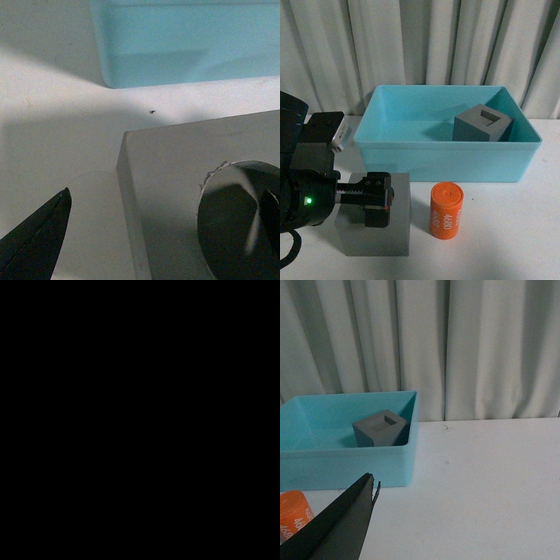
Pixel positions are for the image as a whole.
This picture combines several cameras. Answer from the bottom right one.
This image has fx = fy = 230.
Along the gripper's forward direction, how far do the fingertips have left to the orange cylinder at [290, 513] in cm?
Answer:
12.7
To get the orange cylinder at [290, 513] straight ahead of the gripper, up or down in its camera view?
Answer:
down
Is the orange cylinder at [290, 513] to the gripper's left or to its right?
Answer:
left
